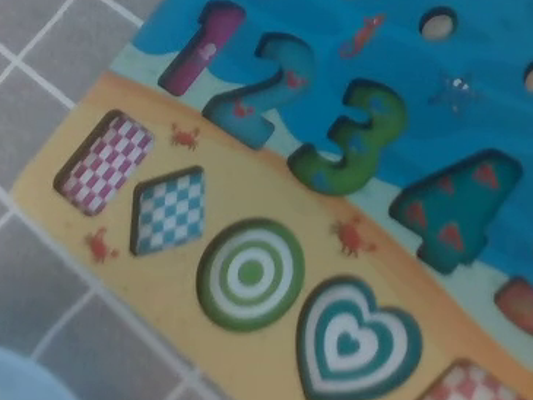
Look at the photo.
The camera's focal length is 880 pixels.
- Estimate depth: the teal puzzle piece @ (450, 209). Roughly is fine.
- 25 centimeters, roughly.
